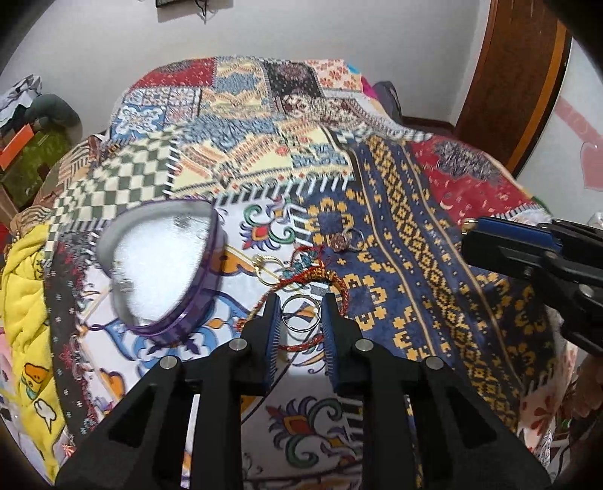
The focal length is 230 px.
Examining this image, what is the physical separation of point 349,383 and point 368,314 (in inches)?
3.36

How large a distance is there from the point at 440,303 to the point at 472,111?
2.09 meters

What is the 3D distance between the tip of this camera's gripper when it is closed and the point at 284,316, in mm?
20

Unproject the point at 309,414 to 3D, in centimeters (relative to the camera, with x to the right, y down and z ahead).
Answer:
(0.4, 9.6, 10.4)

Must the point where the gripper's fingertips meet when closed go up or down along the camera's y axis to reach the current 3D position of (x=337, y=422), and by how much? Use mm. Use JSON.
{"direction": "down", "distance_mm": 66}

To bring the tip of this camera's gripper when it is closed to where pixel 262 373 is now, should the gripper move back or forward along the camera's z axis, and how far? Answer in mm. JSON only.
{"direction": "back", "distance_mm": 63}

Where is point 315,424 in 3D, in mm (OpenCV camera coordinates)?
(7, 101, 99)

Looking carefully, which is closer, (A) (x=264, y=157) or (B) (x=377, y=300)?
(B) (x=377, y=300)

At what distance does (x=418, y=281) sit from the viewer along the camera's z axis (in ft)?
0.54

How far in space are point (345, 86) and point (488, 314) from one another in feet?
2.16

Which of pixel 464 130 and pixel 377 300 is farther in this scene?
pixel 464 130

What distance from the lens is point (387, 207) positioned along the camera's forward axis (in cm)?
20.5

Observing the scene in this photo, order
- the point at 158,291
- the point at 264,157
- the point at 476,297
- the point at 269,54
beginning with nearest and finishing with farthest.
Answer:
1. the point at 158,291
2. the point at 476,297
3. the point at 264,157
4. the point at 269,54

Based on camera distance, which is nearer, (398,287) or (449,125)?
(398,287)

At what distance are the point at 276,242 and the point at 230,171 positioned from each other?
0.08m

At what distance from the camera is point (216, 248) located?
5.80 inches

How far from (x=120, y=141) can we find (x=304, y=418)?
0.52 m

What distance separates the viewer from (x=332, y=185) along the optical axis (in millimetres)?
196

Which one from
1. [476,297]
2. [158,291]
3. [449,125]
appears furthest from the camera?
[449,125]

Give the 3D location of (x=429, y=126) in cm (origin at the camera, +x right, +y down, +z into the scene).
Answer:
(115.7, -106.1, 167.7)

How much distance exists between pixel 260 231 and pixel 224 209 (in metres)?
0.04

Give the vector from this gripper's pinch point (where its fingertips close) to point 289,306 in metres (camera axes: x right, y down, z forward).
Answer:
(-0.008, 0.006, 0.015)

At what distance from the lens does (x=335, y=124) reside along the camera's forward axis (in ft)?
1.44

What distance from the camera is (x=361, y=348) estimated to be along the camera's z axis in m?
0.08

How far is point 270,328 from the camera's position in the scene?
9.0 cm

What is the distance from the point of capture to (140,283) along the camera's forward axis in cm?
12.3

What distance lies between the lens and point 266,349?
0.08m
